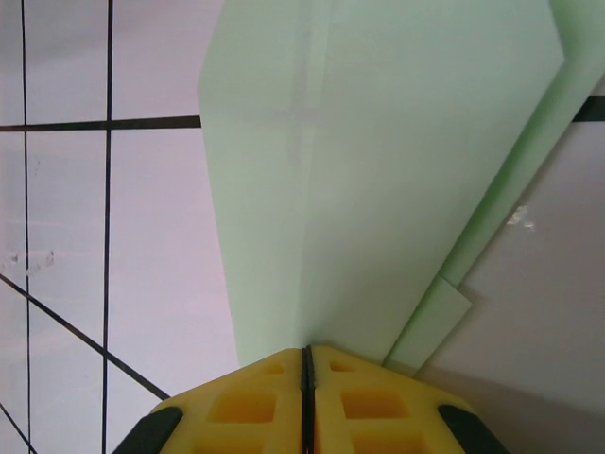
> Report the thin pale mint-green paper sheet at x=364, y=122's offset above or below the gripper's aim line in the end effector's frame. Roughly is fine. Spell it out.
Up by six centimetres.
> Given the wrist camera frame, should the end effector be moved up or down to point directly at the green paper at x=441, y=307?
Up.
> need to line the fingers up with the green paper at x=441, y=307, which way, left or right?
Right.
